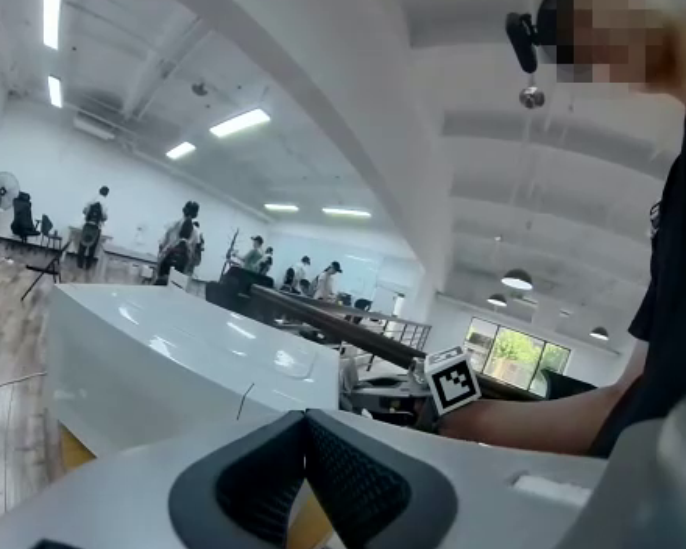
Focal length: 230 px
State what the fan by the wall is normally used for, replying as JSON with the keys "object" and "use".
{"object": "fan", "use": "moving air to cool people or a room"}
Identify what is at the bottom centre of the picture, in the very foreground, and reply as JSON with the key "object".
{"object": "dark gripper fingers with textured inner surfaces"}
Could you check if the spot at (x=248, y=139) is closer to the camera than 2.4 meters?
no
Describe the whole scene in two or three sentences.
A tilted wide-angle view shows a bright, white-walled room with a wooden floor and long ceiling lights, where several people are standing in the background. A dark gripper is at the bottom, with a glossy white surface beyond it. On the right, a person in a dark top reaches an arm towards a cube with a black-and-white marker, and a window shows greenery outside.
